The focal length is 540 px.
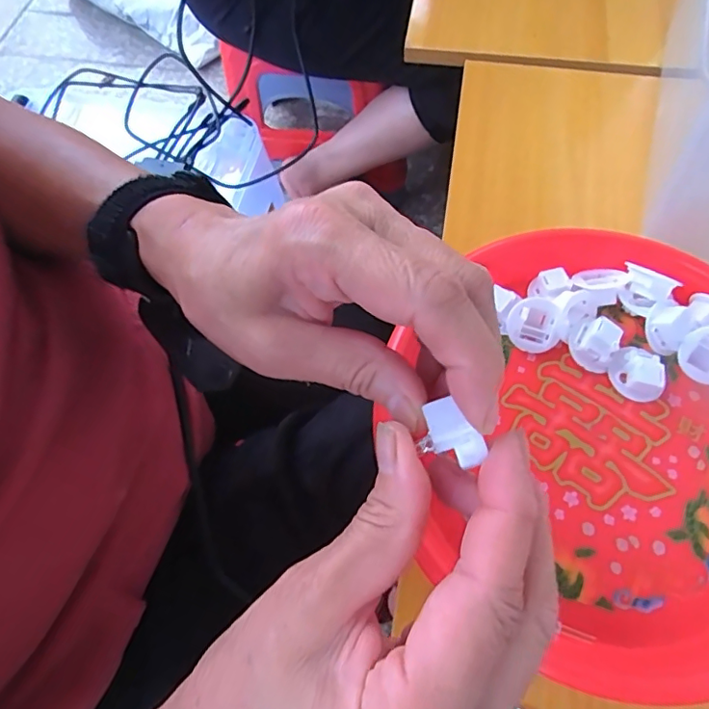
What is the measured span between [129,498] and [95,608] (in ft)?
0.174

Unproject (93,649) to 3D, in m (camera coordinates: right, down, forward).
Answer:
(-0.126, 0.143, 0.281)

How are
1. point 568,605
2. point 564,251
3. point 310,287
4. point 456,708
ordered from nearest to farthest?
point 456,708
point 310,287
point 568,605
point 564,251

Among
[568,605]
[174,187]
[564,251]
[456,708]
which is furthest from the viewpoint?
[564,251]

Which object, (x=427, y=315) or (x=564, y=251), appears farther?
(x=564, y=251)

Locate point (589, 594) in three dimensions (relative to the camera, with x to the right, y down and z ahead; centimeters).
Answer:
(11.7, 11.8, 26.9)

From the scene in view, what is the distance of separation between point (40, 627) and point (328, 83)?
2.234ft

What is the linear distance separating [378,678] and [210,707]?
53 mm

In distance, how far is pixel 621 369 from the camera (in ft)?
1.024

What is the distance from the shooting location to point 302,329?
0.181 meters

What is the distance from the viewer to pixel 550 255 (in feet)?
1.124

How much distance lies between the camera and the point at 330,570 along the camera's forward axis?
0.156 m

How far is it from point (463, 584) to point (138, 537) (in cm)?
22.7

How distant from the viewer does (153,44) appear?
1.147 metres

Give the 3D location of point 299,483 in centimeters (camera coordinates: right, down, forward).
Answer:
(-3.1, 7.4, 32.2)

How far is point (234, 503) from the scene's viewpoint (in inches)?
12.70

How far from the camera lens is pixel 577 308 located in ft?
1.056

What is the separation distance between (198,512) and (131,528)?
1.44 inches

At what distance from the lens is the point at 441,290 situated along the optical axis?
0.144 meters

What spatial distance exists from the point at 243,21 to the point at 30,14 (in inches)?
36.31

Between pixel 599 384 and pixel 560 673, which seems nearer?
pixel 560 673

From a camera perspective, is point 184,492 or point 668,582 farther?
point 184,492

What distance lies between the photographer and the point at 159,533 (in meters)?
0.316
